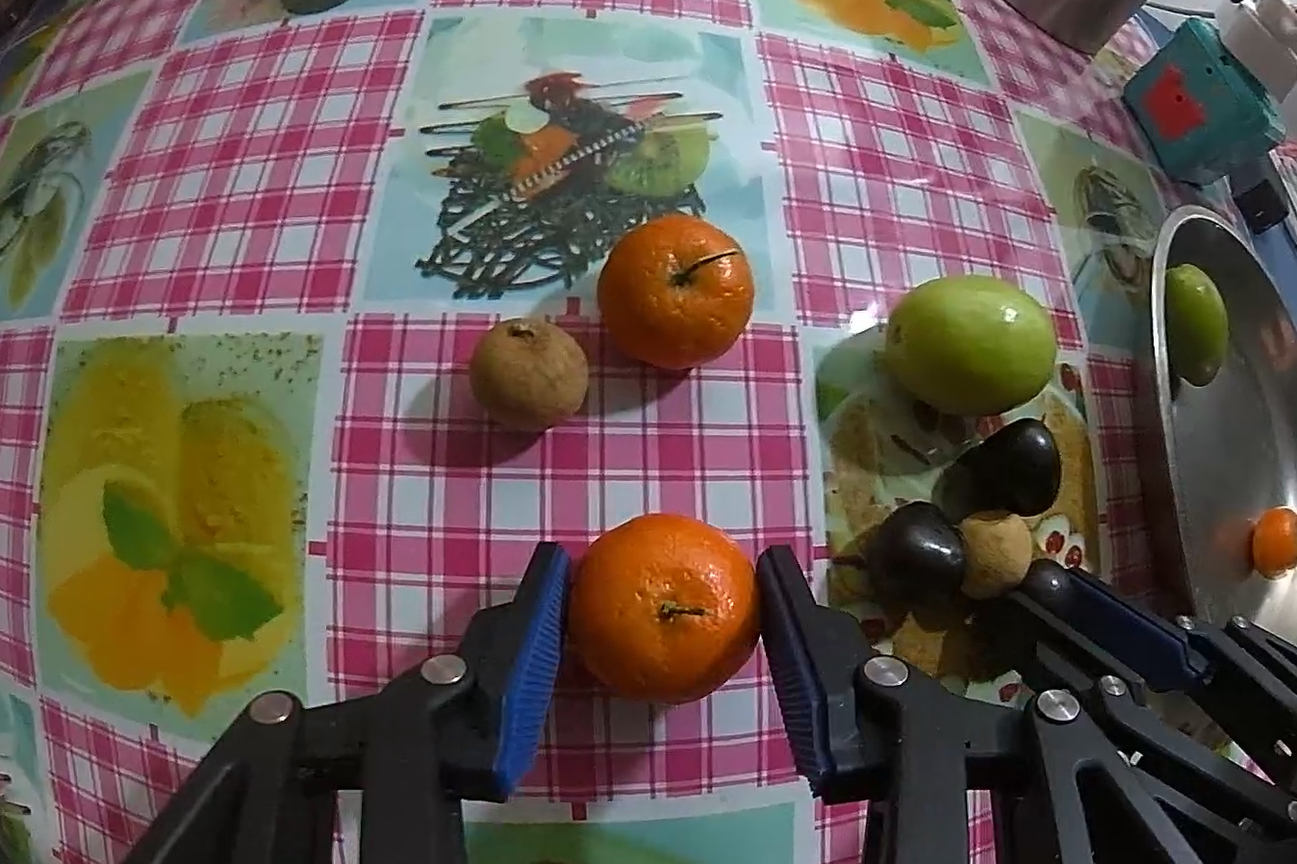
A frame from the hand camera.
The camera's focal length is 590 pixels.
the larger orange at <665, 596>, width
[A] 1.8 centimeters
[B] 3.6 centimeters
[B]
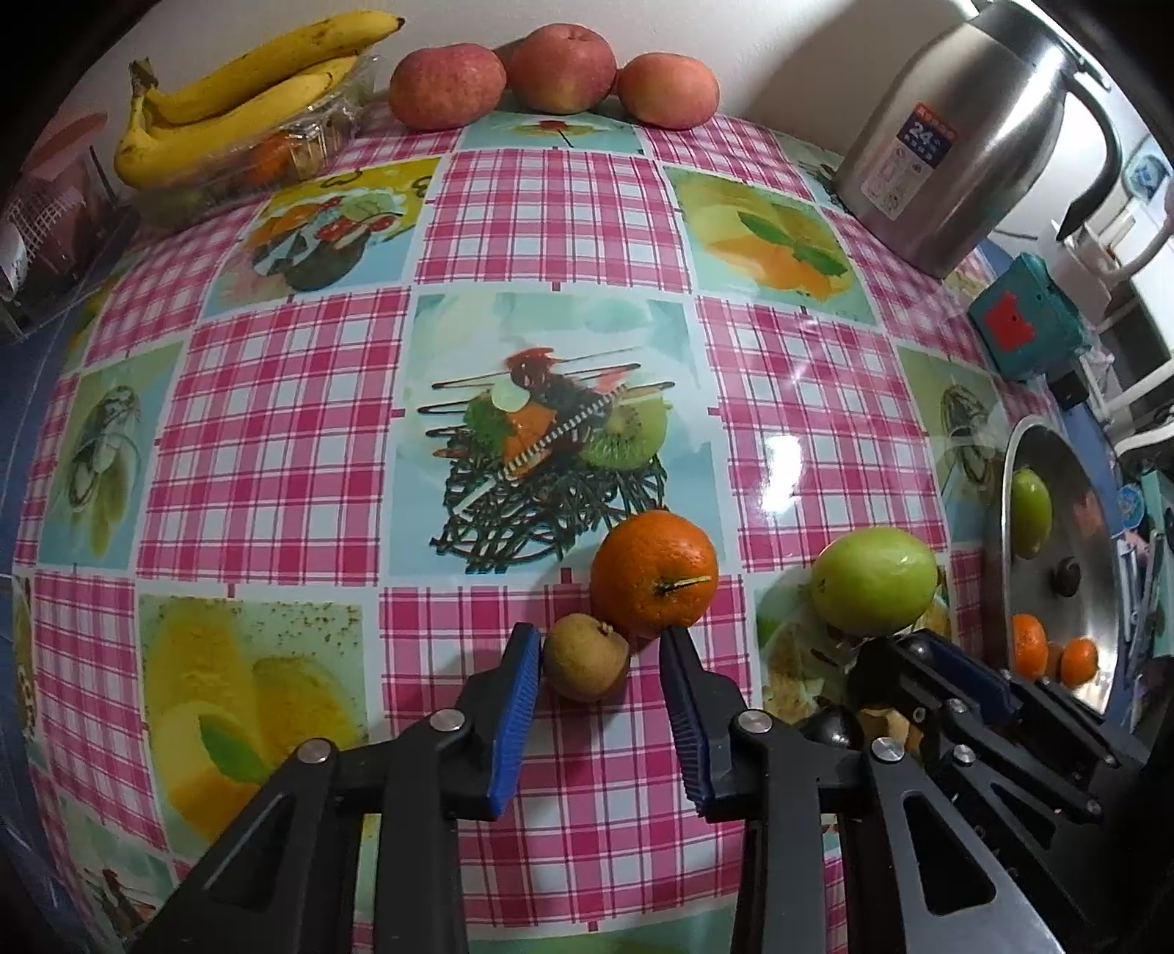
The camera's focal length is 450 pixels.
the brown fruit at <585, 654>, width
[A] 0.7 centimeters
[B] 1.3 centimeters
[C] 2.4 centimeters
[C]
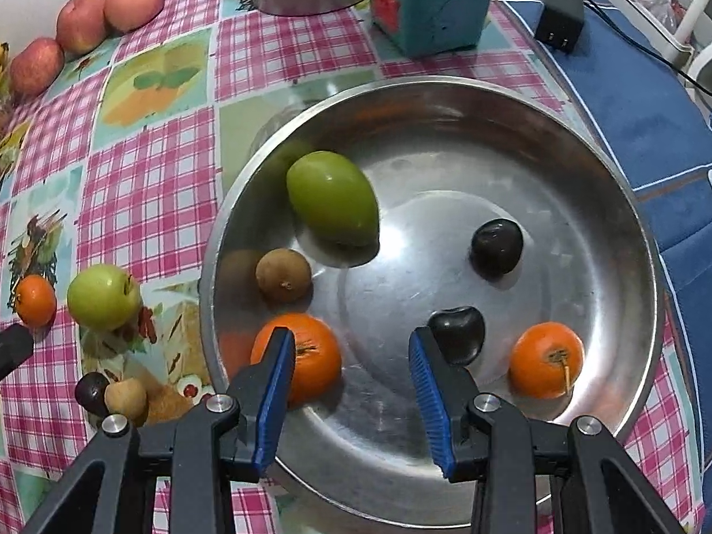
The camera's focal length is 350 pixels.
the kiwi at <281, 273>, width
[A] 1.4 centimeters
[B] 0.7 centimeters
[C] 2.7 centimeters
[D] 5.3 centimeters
[C]
